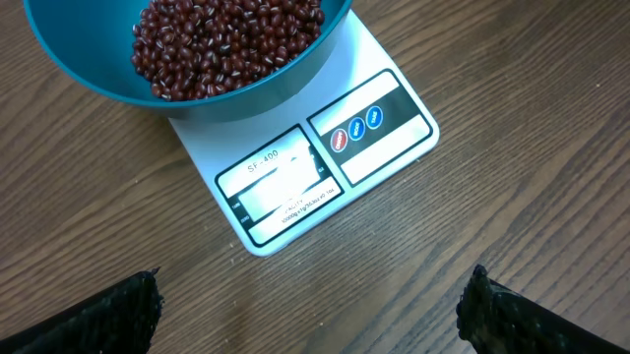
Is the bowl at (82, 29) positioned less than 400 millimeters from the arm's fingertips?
Yes
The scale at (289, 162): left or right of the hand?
Left, I think.
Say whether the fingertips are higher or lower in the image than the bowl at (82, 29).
In the image, the fingertips appear lower than the bowl at (82, 29).
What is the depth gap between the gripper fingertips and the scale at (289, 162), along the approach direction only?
Still 124 millimeters.
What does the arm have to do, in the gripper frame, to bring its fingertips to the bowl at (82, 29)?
Go 129 millimeters left, 69 millimeters up and 122 millimeters forward.
